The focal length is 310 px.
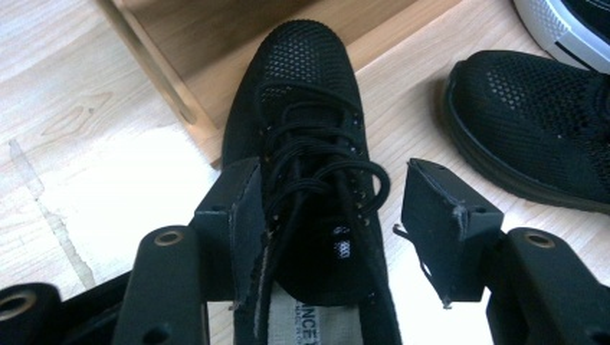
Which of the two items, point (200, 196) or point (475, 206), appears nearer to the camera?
point (475, 206)

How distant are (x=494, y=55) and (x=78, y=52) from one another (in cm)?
33.4

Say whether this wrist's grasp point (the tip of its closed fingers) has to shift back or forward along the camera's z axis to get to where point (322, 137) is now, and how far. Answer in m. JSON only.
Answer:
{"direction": "forward", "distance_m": 0.050}

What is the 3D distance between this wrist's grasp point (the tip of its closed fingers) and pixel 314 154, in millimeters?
42

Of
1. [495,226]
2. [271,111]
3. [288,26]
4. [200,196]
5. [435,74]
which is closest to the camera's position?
[495,226]

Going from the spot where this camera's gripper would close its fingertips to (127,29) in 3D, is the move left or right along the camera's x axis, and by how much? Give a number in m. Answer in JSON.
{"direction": "left", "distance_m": 0.098}

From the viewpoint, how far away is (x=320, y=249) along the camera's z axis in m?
0.147

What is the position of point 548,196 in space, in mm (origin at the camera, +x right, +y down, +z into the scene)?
(174, 17, 221)

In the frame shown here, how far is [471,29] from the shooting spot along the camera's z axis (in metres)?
0.285

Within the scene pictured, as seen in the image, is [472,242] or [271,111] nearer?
[472,242]

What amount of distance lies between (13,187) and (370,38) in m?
0.308

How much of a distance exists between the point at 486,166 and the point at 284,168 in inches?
6.48

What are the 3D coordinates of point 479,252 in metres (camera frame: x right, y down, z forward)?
(0.042, 0.019, 0.075)

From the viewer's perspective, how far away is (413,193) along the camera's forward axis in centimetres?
9.7

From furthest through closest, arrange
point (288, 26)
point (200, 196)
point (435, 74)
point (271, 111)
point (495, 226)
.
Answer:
point (435, 74) > point (200, 196) > point (288, 26) > point (271, 111) > point (495, 226)

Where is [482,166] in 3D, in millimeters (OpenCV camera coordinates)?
(131, -5, 230)

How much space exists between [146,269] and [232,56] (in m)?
0.237

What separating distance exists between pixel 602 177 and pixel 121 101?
0.347 meters

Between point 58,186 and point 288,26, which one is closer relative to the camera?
point 288,26

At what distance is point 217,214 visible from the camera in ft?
0.239

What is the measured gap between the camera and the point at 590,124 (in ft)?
0.605

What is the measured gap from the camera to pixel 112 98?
10.13 inches

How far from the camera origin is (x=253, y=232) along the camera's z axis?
0.092m

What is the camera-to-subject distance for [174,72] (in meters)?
0.256

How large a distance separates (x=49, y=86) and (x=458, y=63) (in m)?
0.327

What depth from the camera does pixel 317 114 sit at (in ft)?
0.573

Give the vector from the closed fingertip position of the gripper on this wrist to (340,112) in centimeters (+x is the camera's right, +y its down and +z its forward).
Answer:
(1.0, -4.1, 6.0)
